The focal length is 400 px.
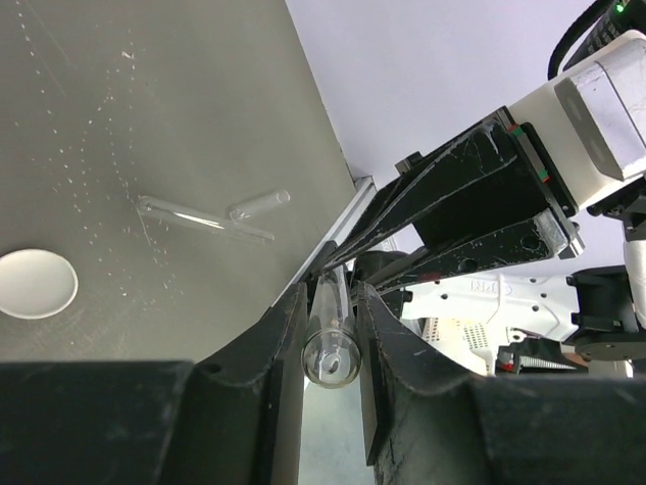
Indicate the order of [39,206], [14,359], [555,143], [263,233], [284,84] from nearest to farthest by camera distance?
[555,143] < [14,359] < [39,206] < [263,233] < [284,84]

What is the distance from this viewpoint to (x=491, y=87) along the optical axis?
61.0 cm

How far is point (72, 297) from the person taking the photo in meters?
0.287

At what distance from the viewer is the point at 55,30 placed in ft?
1.051

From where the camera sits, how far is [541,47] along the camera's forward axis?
21.77 inches

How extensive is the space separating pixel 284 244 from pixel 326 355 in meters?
0.431

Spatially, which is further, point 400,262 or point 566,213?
point 400,262

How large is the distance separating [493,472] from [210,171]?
1.457 feet

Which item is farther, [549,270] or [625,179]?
[549,270]

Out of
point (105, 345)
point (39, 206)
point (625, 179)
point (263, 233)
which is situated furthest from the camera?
point (263, 233)

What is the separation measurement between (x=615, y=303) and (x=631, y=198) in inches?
9.50

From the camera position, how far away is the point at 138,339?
354 mm

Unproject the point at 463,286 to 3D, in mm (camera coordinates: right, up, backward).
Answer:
(164, -51, -460)

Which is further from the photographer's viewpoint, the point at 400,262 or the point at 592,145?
the point at 400,262

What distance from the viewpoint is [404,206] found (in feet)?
0.679

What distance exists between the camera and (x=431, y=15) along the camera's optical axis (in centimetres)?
58.9

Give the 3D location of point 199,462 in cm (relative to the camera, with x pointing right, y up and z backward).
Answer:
(-1.5, -2.6, -4.8)

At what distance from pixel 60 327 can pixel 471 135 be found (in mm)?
314

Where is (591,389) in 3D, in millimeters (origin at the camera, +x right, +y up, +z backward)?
(22, -12, -32)

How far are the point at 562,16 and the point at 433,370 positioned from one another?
0.635 m

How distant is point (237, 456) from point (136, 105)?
1.274ft

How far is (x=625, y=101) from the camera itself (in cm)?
13.1

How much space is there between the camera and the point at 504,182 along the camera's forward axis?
18.9 cm
